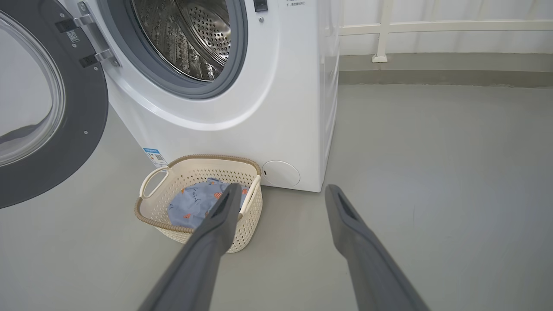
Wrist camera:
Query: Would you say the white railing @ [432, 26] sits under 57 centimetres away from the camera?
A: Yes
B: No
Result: B
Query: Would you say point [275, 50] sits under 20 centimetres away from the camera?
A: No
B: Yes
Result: A
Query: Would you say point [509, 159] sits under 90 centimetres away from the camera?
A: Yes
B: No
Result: A
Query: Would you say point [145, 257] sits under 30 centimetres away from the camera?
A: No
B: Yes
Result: A
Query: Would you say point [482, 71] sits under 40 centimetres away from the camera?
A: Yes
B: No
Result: B
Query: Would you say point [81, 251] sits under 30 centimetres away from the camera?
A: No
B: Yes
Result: A
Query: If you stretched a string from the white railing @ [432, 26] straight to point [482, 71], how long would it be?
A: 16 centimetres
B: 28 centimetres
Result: B
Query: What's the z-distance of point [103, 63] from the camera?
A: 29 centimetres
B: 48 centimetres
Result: B
